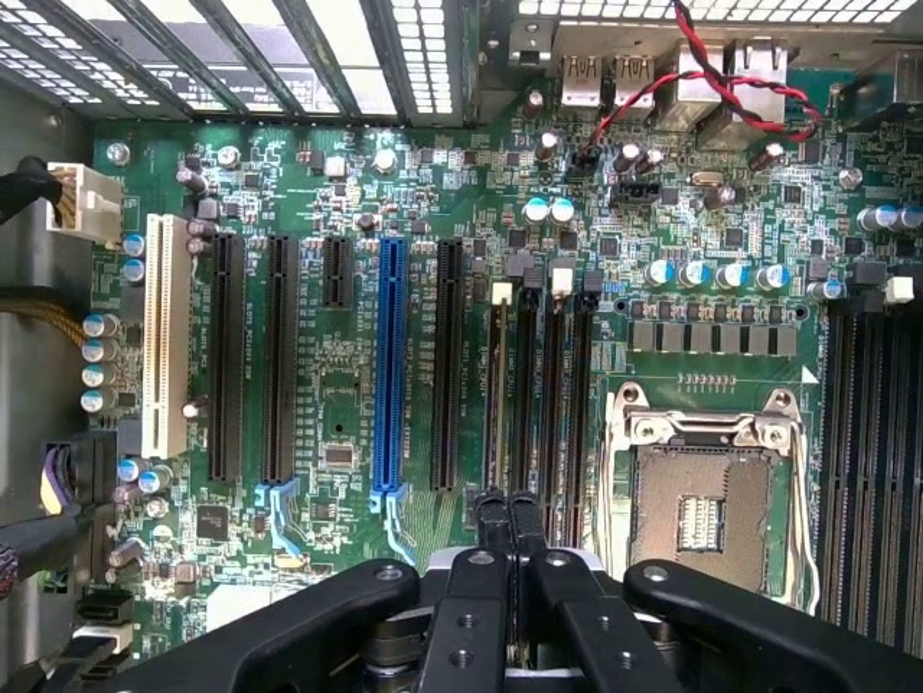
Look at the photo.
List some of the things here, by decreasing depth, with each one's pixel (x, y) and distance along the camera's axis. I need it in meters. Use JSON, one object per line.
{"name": "green motherboard", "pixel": [675, 270], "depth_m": 0.208}
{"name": "white power connector", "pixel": [98, 198], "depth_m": 0.193}

